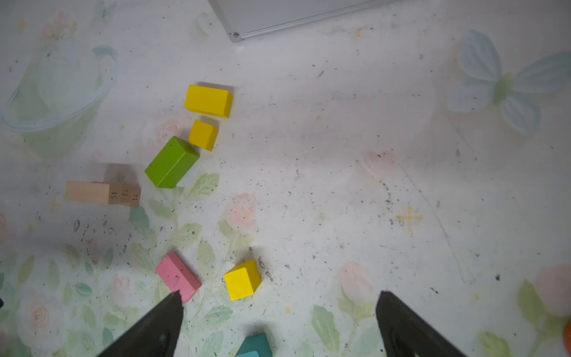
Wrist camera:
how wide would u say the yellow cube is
About 0.034 m
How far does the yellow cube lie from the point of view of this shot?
About 0.262 m
